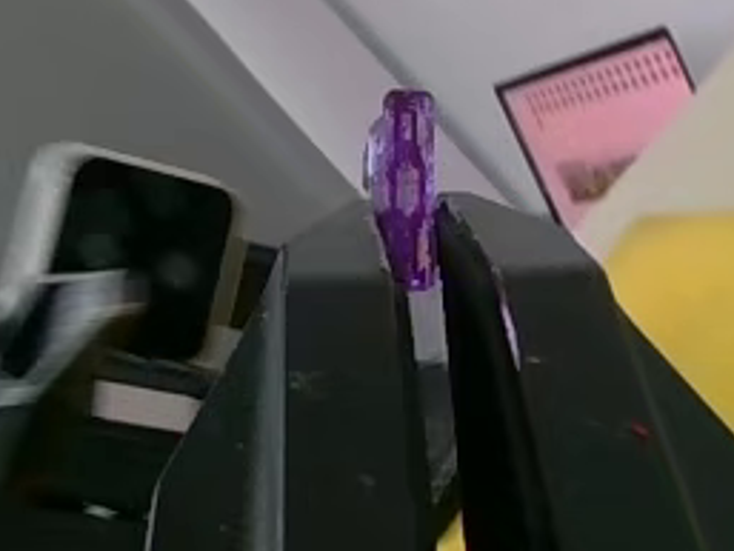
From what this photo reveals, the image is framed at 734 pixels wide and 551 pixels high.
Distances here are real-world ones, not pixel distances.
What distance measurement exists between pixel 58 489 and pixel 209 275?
0.071 metres

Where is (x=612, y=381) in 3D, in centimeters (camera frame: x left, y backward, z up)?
(-1.5, -7.0, -0.6)

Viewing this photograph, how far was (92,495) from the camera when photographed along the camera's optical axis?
0.192m

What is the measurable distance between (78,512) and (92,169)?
8.2 centimetres

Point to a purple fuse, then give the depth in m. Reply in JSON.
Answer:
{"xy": [398, 186], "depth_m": 0.095}

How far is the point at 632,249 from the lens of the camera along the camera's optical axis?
0.682 meters

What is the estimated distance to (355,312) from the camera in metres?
0.073

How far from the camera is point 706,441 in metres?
0.068

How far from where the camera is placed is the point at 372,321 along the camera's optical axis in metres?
0.072

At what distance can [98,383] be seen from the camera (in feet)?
0.643

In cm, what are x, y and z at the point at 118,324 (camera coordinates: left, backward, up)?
(4.3, -19.1, -0.8)

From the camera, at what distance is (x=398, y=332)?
72 mm

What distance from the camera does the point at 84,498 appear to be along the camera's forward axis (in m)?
0.191
